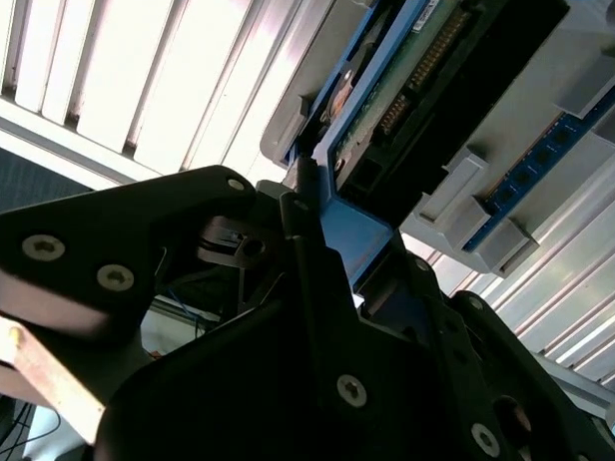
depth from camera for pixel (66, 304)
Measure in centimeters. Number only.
6.1
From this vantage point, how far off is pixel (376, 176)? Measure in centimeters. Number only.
11.7
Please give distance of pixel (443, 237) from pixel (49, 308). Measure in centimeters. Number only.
27.3
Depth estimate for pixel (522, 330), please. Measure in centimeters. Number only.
35.4
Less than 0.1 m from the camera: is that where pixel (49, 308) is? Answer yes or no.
Yes.
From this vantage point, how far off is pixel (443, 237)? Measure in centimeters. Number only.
29.5
